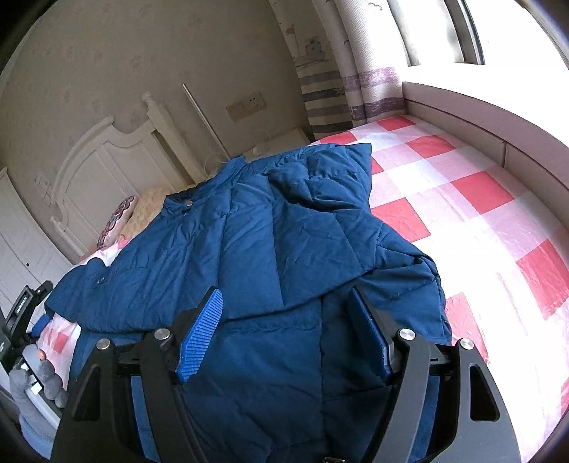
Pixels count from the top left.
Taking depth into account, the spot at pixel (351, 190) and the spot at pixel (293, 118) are 0.95 meters apart.
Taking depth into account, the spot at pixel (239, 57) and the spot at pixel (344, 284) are 1.09 meters apart.
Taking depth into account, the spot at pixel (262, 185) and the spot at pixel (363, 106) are 0.28 meters apart.
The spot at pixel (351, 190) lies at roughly 0.19 meters from the camera.
